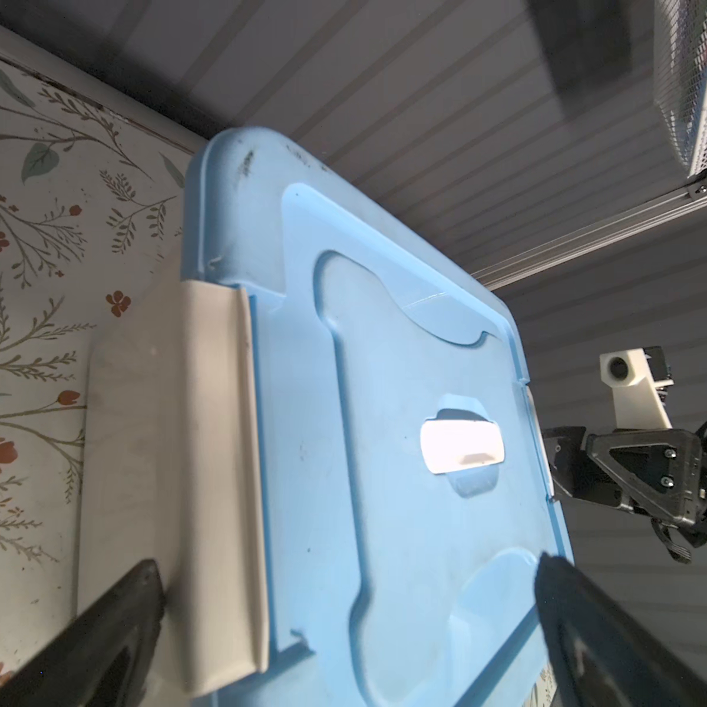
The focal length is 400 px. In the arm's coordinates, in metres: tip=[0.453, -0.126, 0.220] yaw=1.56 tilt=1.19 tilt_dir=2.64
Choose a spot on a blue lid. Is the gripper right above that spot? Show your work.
Blue lid: at (403, 551)
Going straight down, the gripper lands at: (282, 584)
Gap right in the image ≈ 0.060 m
Gap up in the image ≈ 0.011 m
Image right, in the arm's axes = (cos(yaw), sin(yaw)) = (cos(1.56), sin(1.56)) = (0.011, 1.000)
Image up, in the arm's axes = (-sin(yaw), cos(yaw)) = (-1.000, 0.011)
Move = gap right × image right + gap up × image up = 0.060 × (0.011, 1.000) + 0.011 × (-1.000, 0.011) = (-0.010, 0.060) m
New position = tip + move = (0.453, -0.126) + (-0.010, 0.060) = (0.443, -0.066) m
Distance to move = √((-0.010)² + 0.060²) = 0.061 m
Lined up (within 0.02 m)? 0.061 ≥ 0.02, so no
